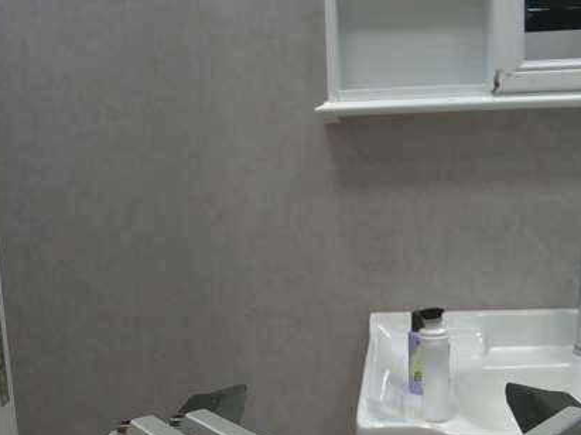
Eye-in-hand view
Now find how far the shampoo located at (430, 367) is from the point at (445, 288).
32.1 cm
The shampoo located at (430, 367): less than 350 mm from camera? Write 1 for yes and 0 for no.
0
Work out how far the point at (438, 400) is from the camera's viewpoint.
73.6 cm
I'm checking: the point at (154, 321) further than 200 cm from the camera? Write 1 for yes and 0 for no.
0
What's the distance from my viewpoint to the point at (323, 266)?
108.9 cm
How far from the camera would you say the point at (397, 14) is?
103.1 cm
